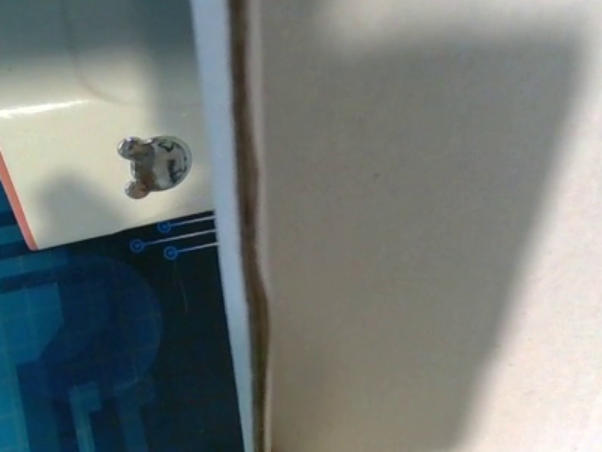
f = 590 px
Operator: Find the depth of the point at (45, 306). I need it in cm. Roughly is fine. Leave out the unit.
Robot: 68
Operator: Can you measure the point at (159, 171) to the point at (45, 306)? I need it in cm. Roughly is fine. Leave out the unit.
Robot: 42
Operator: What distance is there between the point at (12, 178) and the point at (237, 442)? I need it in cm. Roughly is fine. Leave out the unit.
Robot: 46
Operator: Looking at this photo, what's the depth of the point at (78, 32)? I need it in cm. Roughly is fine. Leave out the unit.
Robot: 31
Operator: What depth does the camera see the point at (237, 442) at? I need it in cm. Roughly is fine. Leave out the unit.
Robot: 67
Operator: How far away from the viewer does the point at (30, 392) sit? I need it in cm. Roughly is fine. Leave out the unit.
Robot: 63
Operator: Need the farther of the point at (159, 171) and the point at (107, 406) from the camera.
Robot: point at (107, 406)
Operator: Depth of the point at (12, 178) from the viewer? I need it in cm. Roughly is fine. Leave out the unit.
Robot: 31
